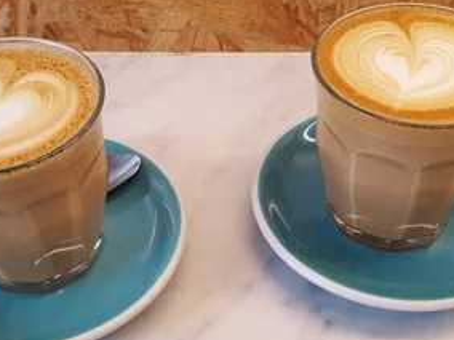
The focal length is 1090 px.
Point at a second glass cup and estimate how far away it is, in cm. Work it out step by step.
Pixel: (389, 147)
Endpoints: (373, 246), (434, 7)
Apparent size = √((434 - 373)² + (246 - 7)²) = 247 px
Real size ≈ 11.0 cm
Depth = focal length × real size / apparent size = 1090 × 11.0 / 247 = 48.5 cm
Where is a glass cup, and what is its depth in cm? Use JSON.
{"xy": [21, 198], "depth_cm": 45.4}
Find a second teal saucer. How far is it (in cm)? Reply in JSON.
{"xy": [394, 275], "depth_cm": 49.2}
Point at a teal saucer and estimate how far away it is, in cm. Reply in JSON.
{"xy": [32, 320], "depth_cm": 47.5}
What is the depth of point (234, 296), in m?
0.495
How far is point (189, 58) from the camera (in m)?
0.640
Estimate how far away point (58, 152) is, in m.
0.441
